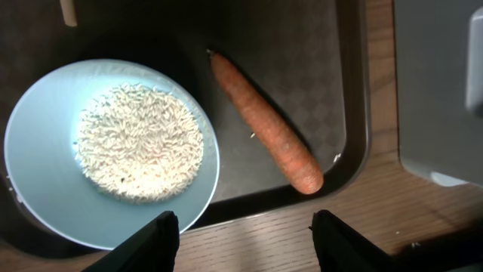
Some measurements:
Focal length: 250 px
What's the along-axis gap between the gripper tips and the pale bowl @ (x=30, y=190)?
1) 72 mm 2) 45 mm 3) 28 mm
2) 45 mm
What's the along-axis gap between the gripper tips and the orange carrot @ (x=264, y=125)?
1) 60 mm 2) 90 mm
2) 90 mm
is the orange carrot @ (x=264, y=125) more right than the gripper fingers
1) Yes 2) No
1) Yes
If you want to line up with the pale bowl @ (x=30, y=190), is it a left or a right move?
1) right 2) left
2) left
